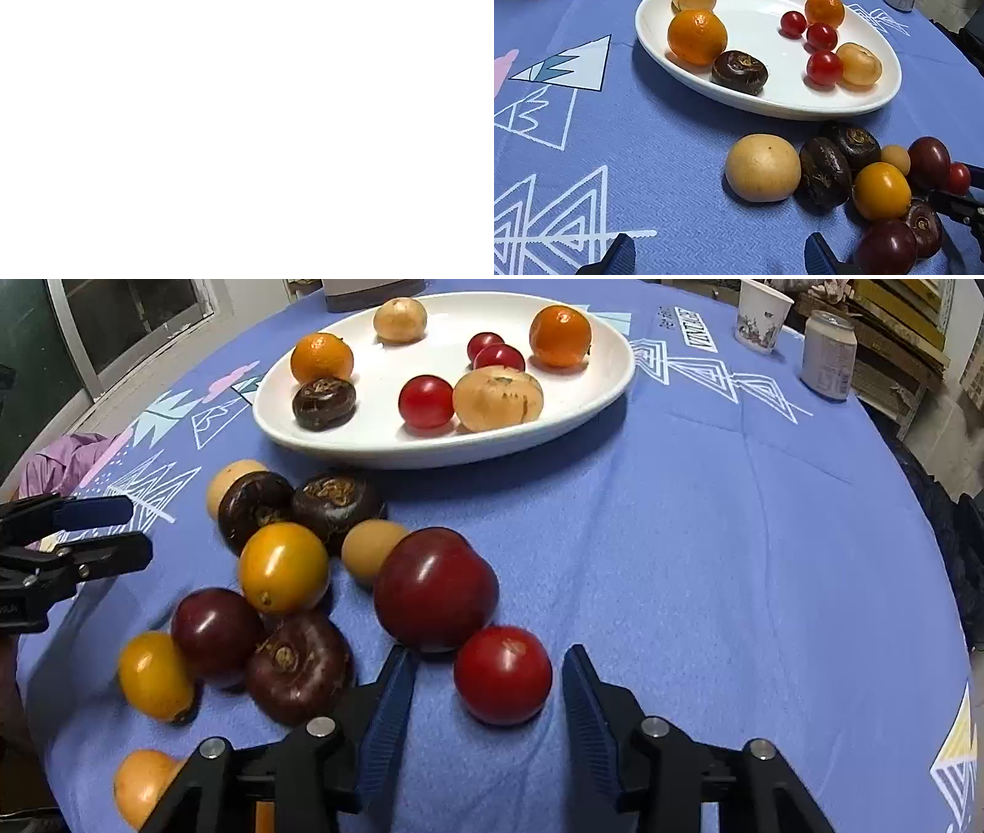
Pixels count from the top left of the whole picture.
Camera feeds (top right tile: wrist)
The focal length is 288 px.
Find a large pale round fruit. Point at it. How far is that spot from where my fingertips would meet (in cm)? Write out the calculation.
Where the fingertips would meet: at (720, 237), depth ≈ 13.1 cm
Large pale round fruit: at (763, 167), depth ≈ 15.4 cm
Ahead = object depth - fingertip depth = 15.4 - 13.1 = 2.3 cm
Right of the fingertips ≈ 2.3 cm
Down from the fingertips ≈ -3.2 cm
Distance = √(ahead² + right² + down²) = √(2.3² + 2.3² + (-3.2)²) = 4.6 cm
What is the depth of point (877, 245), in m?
0.131
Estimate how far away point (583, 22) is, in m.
0.284
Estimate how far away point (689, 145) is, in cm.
19.3
